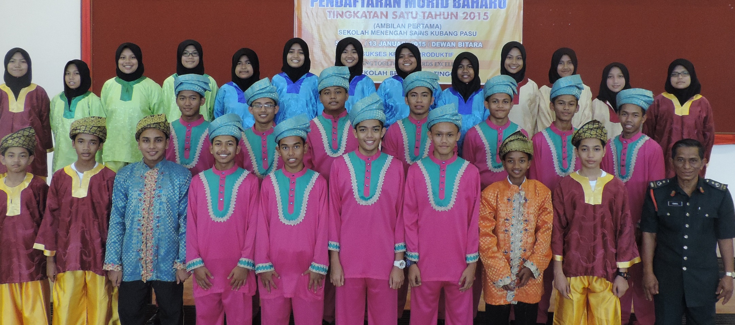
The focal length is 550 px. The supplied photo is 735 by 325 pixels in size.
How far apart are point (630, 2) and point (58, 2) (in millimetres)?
5242

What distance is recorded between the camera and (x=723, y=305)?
11.7ft

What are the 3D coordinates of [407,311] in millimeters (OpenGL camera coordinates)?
(250, -924, -3422)

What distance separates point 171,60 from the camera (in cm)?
518

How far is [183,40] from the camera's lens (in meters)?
5.19

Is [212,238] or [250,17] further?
[250,17]

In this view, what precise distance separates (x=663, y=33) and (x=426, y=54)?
7.15 ft

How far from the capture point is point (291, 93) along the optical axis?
11.9 feet

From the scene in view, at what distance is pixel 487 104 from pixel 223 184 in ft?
5.12

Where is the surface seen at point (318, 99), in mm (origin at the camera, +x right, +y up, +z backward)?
(-324, 419, -3656)

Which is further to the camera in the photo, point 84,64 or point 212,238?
point 84,64

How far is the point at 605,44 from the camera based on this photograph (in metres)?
5.06

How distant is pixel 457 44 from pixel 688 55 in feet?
7.06

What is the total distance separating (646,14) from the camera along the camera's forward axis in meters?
5.00

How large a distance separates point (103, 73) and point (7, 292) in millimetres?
2929

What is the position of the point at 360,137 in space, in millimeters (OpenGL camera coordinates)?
(-35, 123, -2740)

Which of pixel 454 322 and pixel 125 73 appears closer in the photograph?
pixel 454 322

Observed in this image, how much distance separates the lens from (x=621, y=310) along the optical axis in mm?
3191

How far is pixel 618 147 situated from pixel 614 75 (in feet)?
3.06

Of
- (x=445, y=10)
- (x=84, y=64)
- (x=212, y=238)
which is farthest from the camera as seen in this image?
(x=445, y=10)

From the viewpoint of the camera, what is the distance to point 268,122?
3.15m

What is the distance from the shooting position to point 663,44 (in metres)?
5.04

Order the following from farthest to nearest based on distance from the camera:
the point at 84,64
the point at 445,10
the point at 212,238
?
the point at 445,10
the point at 84,64
the point at 212,238
